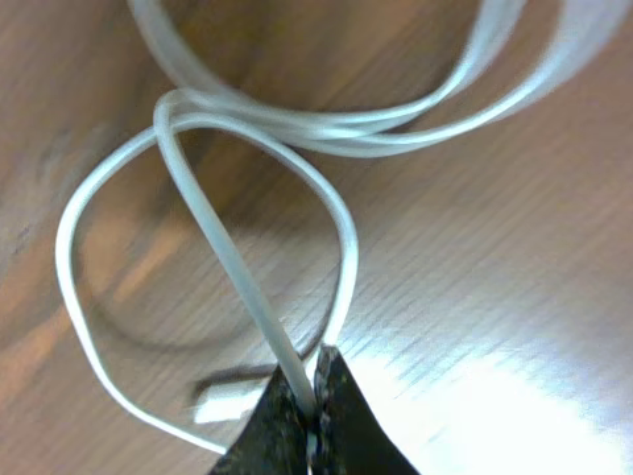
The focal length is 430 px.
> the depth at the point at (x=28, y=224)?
0.147 m.
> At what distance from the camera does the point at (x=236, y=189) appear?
0.142 m.
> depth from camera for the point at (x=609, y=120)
0.133 m.
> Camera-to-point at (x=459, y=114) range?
0.135 m.
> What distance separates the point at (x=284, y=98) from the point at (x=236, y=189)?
0.033 m.
